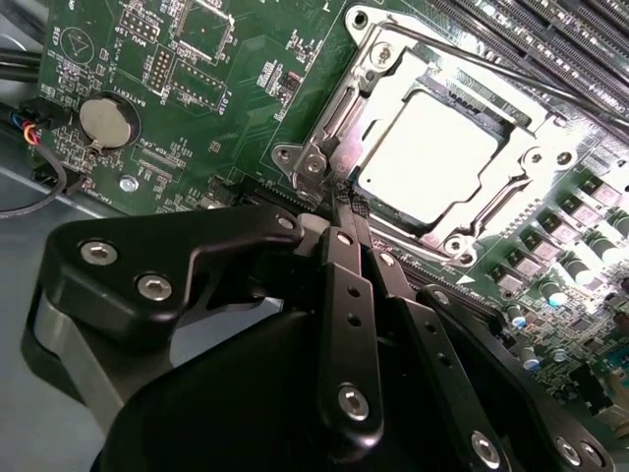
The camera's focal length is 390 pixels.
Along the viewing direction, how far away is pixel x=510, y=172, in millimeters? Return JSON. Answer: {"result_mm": 153}
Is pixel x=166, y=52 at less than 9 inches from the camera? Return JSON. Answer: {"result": true}
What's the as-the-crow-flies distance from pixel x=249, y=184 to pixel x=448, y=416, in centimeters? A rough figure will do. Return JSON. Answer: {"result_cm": 12}
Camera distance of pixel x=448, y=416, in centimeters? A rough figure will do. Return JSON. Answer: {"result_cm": 7}
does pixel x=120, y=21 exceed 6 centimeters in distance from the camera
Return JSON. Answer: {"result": true}
